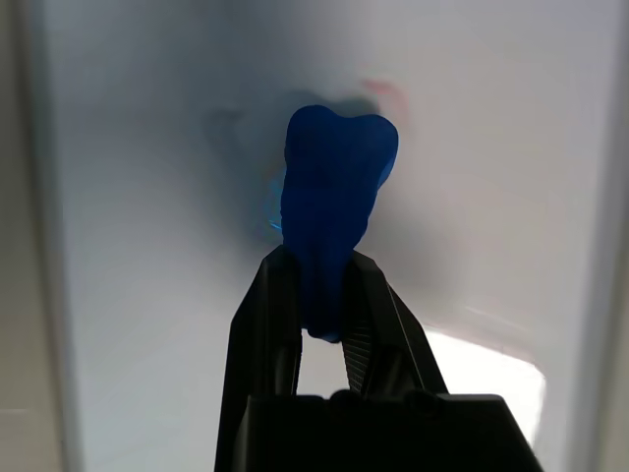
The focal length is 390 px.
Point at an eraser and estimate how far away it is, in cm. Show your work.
Pixel: (337, 186)
Endpoints: (311, 334), (346, 117)
Span in pixels = √((346 - 311)² + (334 - 117)²) = 220 px
Real span ≈ 7.0 cm
Distance = focal length × real span / span in pixels = 390 × 7.0 / 220 = 12.4 cm
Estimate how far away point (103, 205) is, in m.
0.150
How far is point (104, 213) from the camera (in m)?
0.151
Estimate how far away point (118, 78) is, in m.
0.136
